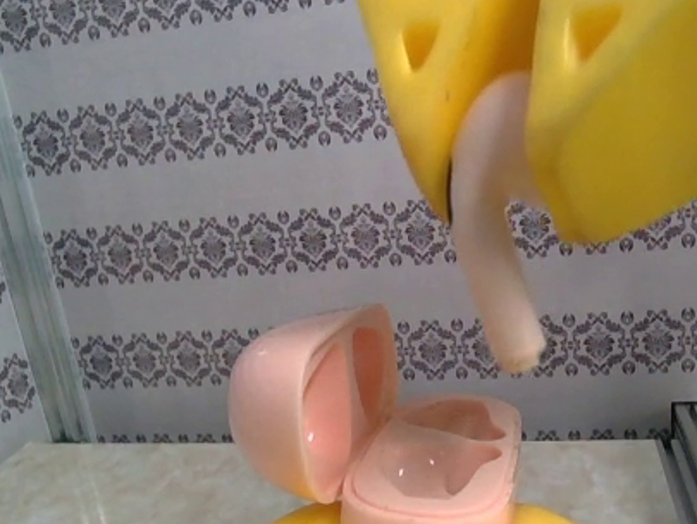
Depth estimate for the spot at x=76, y=50, please.
30.4 inches.
Say whether the spot at x=630, y=143 sits closer to the lens than the spot at x=195, y=276 does.
Yep.
What's the z-distance of the spot at x=408, y=376 from the camera?
29.7 inches.
depth from camera for the spot at x=37, y=374
33.9 inches.
Please tell me the depth of the spot at x=83, y=107 as seen from the camera.
31.0 inches.
how far is the spot at x=641, y=436 from the spot at x=408, y=376 in real life
10.3 inches.
the depth at the spot at x=641, y=436?
27.3 inches.
